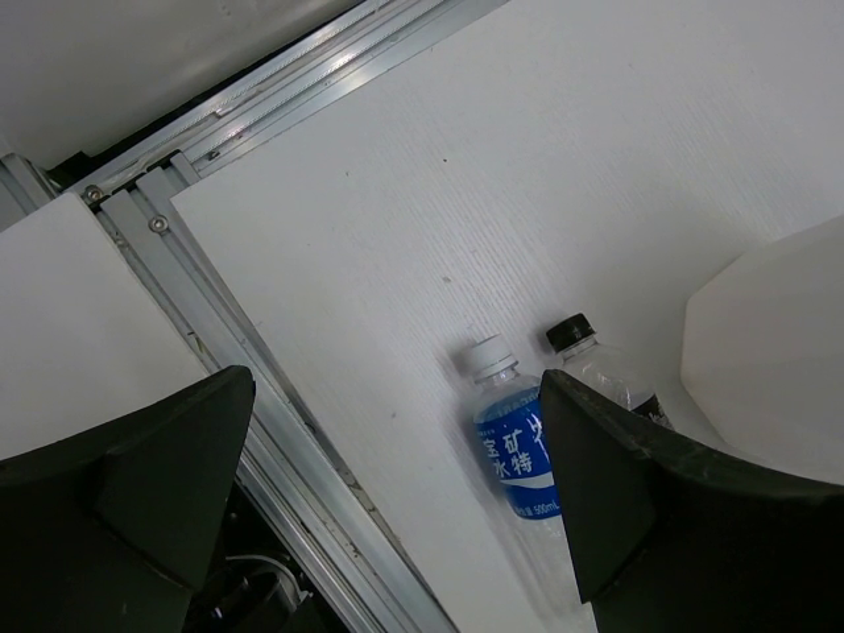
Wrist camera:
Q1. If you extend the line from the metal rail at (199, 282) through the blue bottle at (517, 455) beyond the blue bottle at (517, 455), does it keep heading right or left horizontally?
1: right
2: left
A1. 1

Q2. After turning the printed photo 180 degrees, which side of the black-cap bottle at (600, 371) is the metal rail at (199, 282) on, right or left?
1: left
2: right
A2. 2

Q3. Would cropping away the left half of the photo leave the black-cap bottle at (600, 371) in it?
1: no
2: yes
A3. 2

